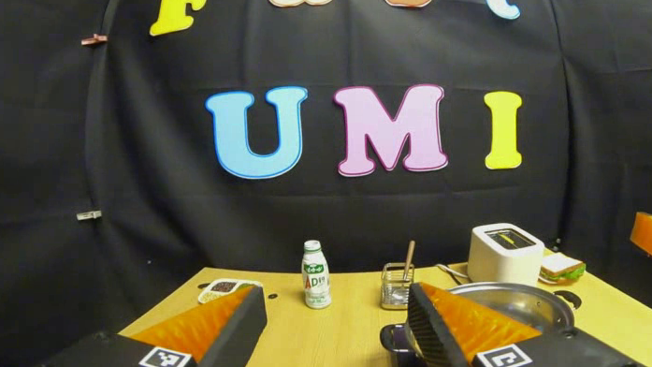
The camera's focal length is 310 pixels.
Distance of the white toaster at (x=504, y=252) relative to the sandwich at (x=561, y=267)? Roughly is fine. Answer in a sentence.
From the sandwich at (x=561, y=267) to the white toaster at (x=504, y=252) it is 9 inches.
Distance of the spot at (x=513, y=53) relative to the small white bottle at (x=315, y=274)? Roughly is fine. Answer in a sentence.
From the small white bottle at (x=315, y=274) to the spot at (x=513, y=53) it is 42 inches.
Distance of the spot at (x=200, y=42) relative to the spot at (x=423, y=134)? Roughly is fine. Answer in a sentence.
From the spot at (x=423, y=134) to the spot at (x=200, y=42) it is 34 inches.
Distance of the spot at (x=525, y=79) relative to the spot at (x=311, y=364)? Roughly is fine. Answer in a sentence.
From the spot at (x=311, y=364) to the spot at (x=525, y=79) it is 46 inches.
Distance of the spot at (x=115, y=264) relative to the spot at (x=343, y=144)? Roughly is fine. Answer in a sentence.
From the spot at (x=343, y=144) to the spot at (x=115, y=264) it is 39 inches.
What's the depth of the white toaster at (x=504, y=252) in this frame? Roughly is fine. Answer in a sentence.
Along the camera's viewing axis, the white toaster at (x=504, y=252) is 22 inches out.
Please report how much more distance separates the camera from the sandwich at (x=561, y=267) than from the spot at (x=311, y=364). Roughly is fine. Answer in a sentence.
The front-to-back separation from the spot at (x=311, y=364) back to the sandwich at (x=561, y=267) is 3 inches.
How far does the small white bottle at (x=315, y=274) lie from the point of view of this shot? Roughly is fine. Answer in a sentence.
The small white bottle at (x=315, y=274) sits 27 inches from the camera.
